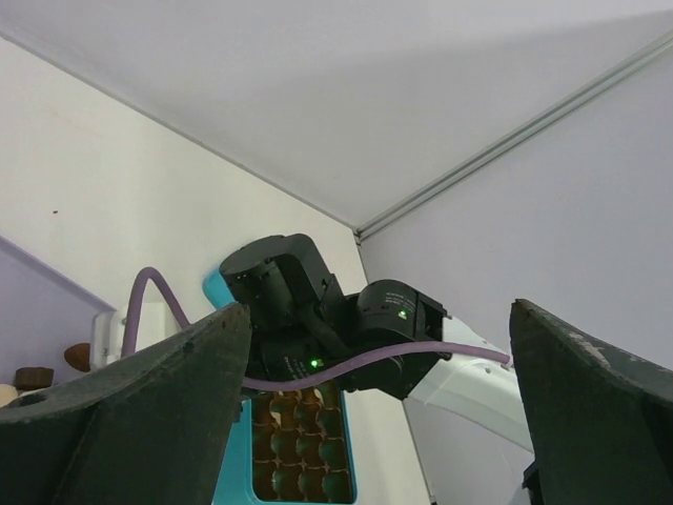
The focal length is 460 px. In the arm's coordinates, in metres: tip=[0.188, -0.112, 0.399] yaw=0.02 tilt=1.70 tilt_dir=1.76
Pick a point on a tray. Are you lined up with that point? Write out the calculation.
Tray: at (14, 312)
Going straight down, the gripper lands: left of the picture
Offset right in the picture ~ -0.055 m (as if seen from straight overhead; perspective puts the point's pixel right of the landing spot)
Offset up in the picture ~ 0.190 m
Picture right, in the arm's axes = (cos(yaw), sin(yaw)) = (cos(0.02), sin(0.02)) = (1.000, 0.020)
Picture up, in the arm's axes = (-sin(yaw), cos(yaw)) = (-0.020, 1.000)
Move = offset right * picture right + offset up * picture up = -0.055 * (1.000, 0.020) + 0.190 * (-0.020, 1.000) = (-0.059, 0.189) m
New position = tip + move = (0.188, -0.112) + (-0.059, 0.189) = (0.129, 0.077) m
Length of the move = sqrt((-0.059)**2 + 0.189**2) = 0.198 m
Lined up (within 0.02 m)? 0.198 >= 0.02, so no
